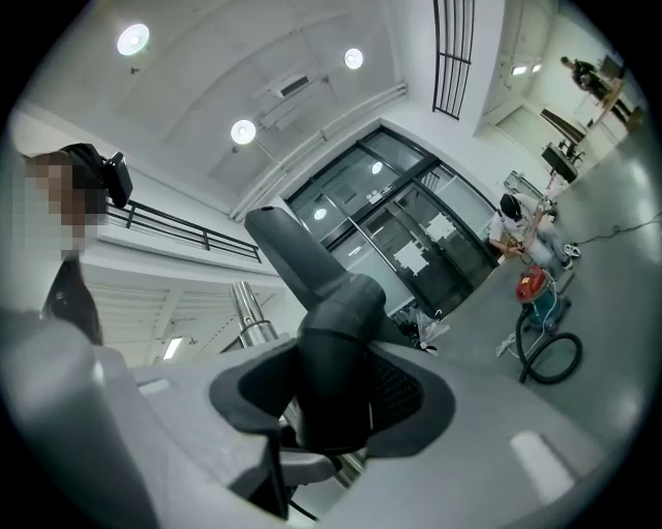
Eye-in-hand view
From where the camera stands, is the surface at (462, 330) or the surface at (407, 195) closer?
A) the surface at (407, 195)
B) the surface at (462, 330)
B
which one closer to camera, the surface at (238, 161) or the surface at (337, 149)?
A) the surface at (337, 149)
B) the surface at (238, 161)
B
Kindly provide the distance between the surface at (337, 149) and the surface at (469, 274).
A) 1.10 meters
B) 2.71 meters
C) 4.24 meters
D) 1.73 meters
C
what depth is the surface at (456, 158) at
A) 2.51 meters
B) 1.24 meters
A
